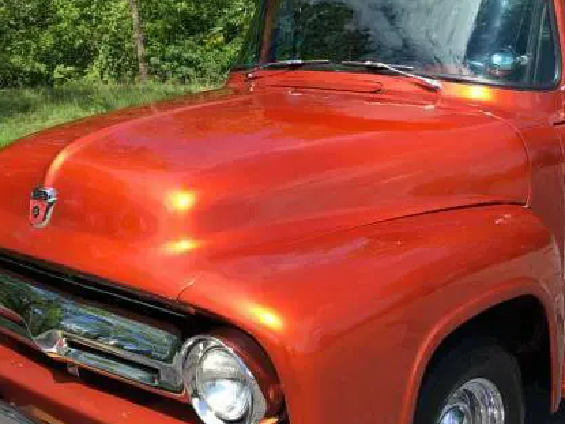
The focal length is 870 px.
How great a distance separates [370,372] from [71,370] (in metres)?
1.06

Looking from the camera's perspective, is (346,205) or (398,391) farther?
(346,205)

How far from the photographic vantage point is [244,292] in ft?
7.38

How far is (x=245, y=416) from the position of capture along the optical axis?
227 cm

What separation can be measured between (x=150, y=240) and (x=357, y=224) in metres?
0.65

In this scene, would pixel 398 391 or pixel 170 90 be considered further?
pixel 170 90

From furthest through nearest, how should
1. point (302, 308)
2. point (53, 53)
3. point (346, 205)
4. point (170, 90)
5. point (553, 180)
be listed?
1. point (53, 53)
2. point (170, 90)
3. point (553, 180)
4. point (346, 205)
5. point (302, 308)

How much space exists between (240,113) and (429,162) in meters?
0.78

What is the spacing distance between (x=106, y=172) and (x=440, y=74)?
4.56ft

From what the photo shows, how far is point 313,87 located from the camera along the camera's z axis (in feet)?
12.0

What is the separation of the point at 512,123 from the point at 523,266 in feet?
2.20

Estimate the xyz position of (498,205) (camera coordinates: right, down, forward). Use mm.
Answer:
(766, -24, 3048)

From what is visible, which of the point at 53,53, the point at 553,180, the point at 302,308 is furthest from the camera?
the point at 53,53

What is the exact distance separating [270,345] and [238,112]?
1399 millimetres

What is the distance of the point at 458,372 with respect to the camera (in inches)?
104

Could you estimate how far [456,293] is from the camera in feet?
8.25

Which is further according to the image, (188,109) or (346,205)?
(188,109)

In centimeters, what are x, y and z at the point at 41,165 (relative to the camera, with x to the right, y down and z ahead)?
(-79, -15, 291)

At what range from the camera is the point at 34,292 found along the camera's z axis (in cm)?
274

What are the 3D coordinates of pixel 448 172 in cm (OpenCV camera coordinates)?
(57, -14, 297)

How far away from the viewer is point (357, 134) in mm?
2980

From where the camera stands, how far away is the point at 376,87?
136 inches

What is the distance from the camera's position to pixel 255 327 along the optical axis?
2.16 metres
